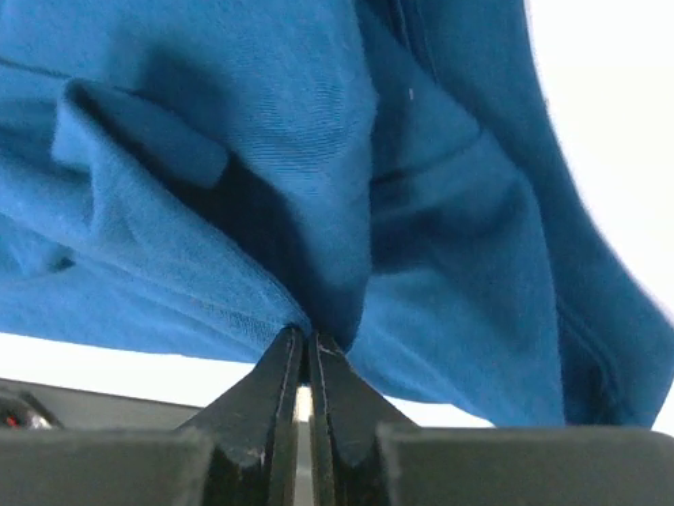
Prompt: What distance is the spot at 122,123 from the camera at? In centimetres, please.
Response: Around 13.7 cm.

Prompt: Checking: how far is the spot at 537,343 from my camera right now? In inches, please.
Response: Roughly 5.3 in from the viewpoint.

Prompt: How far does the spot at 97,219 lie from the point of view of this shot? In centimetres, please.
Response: It's 14.5 cm away.

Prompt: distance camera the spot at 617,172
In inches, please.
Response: Roughly 4.7 in from the viewpoint.

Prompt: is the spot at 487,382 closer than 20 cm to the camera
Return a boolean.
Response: True

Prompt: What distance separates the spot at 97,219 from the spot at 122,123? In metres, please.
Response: 0.028 m

